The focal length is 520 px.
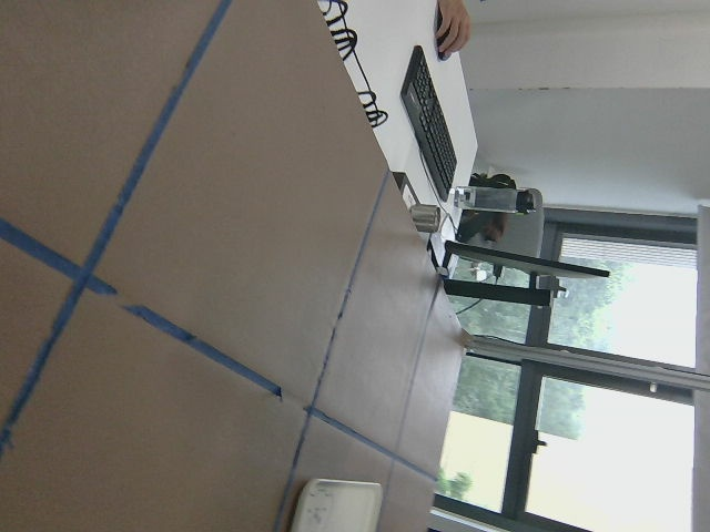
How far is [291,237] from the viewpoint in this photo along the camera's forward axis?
60.3cm

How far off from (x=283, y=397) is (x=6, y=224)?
0.386 metres

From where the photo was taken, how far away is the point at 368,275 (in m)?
0.820

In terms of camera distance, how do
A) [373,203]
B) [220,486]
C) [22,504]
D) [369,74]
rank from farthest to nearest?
[369,74]
[373,203]
[220,486]
[22,504]

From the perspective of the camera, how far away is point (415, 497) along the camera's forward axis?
1.203 metres

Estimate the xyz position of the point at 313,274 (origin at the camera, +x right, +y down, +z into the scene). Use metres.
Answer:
(-0.054, 0.007, 0.659)

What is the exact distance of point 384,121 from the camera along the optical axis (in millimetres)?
930

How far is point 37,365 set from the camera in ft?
1.119

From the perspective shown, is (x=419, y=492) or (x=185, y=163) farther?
(x=419, y=492)

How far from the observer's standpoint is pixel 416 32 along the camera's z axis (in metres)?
1.024

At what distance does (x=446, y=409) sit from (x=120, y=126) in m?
1.184

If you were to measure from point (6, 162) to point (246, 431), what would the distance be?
14.41 inches

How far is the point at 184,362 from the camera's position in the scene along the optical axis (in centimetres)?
46.7

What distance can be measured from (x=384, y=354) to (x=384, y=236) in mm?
215

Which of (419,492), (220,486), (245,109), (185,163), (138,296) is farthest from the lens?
(419,492)

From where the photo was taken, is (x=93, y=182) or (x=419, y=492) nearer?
(x=93, y=182)

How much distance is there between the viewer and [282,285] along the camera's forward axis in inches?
23.52

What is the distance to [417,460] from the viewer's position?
1178 mm

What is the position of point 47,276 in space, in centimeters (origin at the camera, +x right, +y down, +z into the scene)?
(-20.4, 0.5, 34.1)

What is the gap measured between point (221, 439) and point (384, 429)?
489 mm

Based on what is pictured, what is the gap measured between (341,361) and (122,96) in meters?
0.492

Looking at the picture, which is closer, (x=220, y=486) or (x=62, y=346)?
(x=62, y=346)

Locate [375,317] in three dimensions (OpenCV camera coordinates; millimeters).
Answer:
(33, 81, 864)
